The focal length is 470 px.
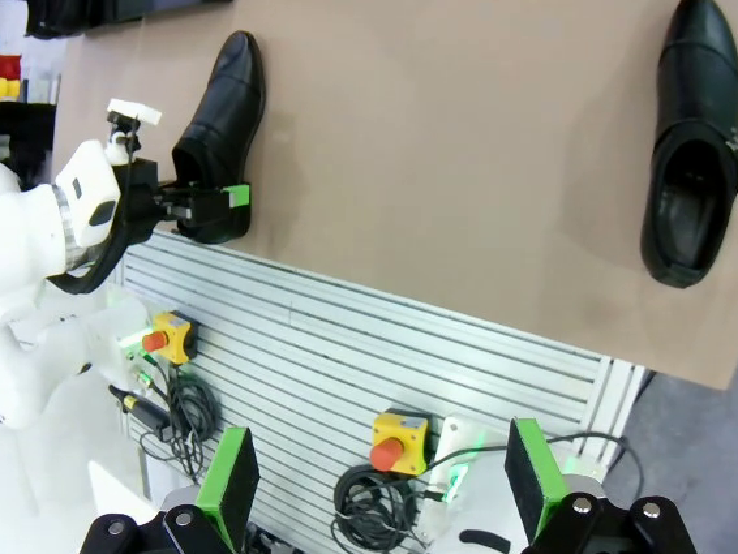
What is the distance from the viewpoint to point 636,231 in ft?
1.289

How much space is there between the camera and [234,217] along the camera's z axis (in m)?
0.550

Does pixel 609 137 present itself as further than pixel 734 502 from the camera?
No

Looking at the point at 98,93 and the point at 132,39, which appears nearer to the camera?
the point at 132,39

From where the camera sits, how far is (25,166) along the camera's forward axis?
2.504 m

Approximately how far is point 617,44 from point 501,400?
466 millimetres

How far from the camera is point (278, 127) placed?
55.9cm

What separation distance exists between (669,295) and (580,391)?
0.222 meters

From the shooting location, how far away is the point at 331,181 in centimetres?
53.6

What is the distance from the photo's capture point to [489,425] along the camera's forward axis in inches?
24.73

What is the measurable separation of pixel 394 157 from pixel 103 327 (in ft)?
2.244

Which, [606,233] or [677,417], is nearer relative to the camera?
[606,233]

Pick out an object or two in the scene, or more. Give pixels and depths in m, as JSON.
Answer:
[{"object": "table", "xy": [695, 133], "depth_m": 0.274}]

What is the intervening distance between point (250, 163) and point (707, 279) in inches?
21.14

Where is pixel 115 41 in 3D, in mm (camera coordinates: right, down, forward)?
(-456, -431, 697)

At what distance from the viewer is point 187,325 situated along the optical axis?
2.783 ft

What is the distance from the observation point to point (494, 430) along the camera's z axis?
2.045ft

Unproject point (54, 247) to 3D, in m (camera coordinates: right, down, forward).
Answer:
(-0.272, -0.029, 0.347)
